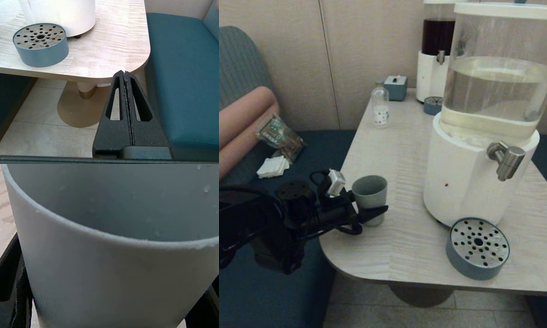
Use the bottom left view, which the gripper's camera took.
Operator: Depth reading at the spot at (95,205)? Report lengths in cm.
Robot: 12.7cm
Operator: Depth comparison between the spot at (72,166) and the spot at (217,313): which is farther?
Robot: The spot at (72,166)
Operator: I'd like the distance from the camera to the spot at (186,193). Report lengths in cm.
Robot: 11.6cm
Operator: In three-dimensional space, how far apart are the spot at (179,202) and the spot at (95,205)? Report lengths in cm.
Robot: 4.1cm
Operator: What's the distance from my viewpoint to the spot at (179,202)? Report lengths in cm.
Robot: 11.9cm
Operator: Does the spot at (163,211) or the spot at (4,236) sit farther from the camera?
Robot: The spot at (4,236)
